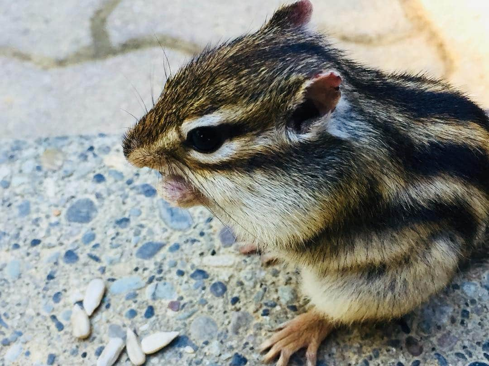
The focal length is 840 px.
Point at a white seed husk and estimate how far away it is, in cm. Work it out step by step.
Position in the image: (157, 341)
Endpoints: (141, 348), (178, 332)
Span in pixels = sqrt((178 - 141)^2 + (348 - 332)^2) = 40 px
Real span: about 1.0 cm
Depth = focal length * real span / span in pixels = 840 * 1.0 / 40 = 21.0 cm
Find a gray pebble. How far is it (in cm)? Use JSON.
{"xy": [127, 284], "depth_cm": 23.6}
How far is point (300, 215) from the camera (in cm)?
19.3
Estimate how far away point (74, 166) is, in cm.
26.5
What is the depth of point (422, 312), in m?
0.223
